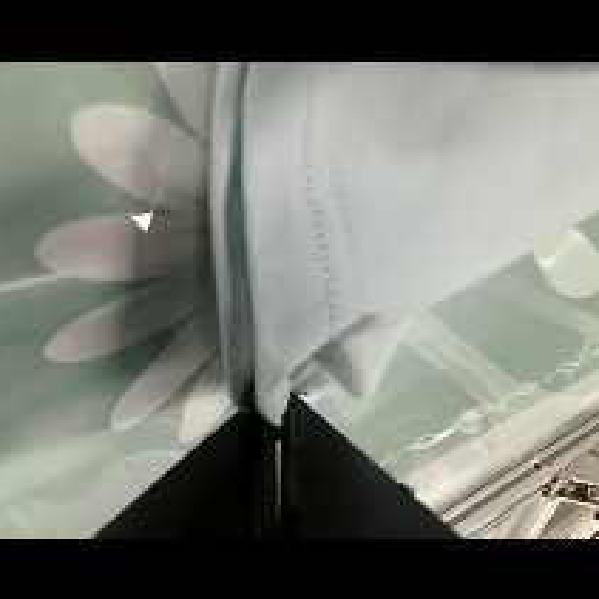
### Distance between the surface at (69,254) and the surface at (83,214) please
Report lengths in cm.
0.7 centimeters

### What's the distance to the surface at (44,217) from the camera position, in cm?
10.2 centimeters

### What's the range from the camera to the surface at (69,254), in cm?
10.9 centimeters

### What's the distance to the surface at (183,92) from the camera position, in cm?
10.3 centimeters

